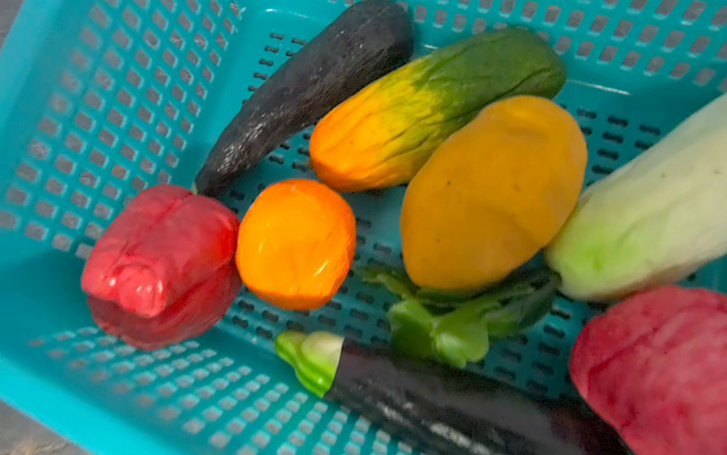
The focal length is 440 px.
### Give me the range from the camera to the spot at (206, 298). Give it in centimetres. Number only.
19.1

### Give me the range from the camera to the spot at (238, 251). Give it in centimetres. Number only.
19.8

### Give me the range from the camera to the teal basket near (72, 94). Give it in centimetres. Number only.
18.9

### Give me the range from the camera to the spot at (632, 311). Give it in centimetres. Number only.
18.3

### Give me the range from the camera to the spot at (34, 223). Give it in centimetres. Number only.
18.4

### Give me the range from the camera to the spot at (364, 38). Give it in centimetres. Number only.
24.0

